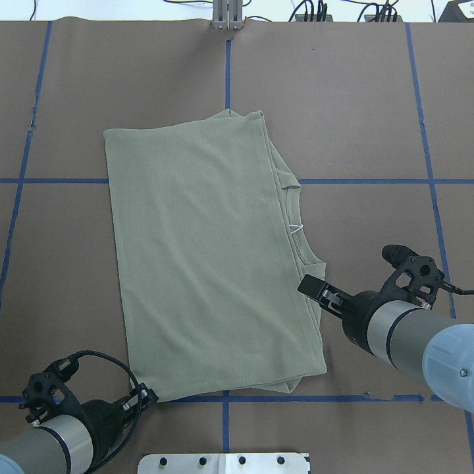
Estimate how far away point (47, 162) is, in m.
0.906
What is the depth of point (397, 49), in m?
1.020
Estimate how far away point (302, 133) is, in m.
0.937
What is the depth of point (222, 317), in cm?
79.1
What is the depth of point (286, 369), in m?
0.758
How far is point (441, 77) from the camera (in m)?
0.990
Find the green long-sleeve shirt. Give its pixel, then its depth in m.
(213, 257), 0.832 m
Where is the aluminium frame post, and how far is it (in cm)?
(228, 14), 99.3 cm
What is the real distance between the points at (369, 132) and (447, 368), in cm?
62.6
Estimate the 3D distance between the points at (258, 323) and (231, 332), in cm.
4.9
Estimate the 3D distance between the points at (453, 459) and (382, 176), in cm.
50.8
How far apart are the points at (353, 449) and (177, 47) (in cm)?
86.9
